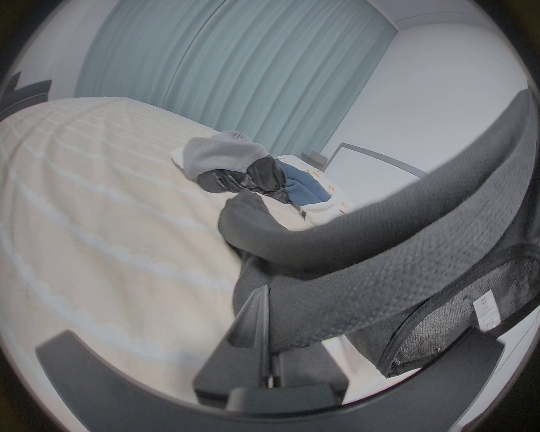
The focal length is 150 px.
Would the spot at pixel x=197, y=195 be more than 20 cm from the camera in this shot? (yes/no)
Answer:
yes
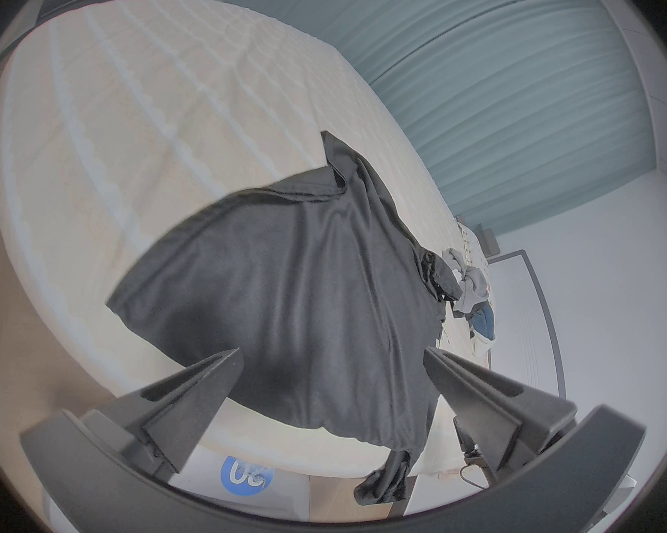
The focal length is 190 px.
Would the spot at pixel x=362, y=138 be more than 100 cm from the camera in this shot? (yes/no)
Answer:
no
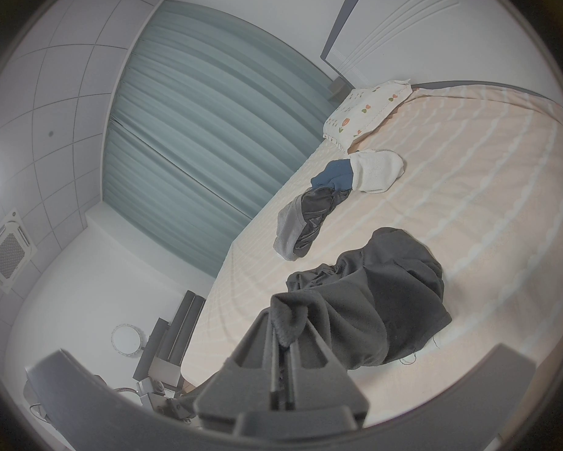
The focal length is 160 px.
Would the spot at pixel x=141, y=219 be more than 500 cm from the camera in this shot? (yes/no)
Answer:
no
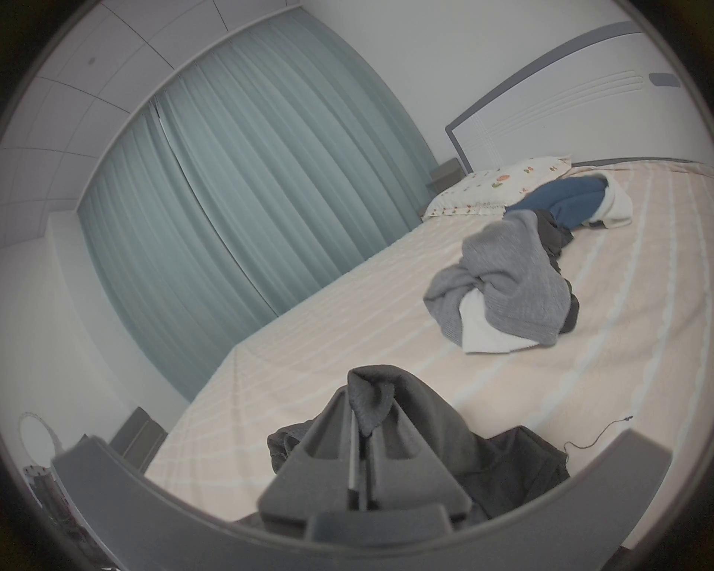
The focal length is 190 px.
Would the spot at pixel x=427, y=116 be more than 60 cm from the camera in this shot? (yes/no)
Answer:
yes
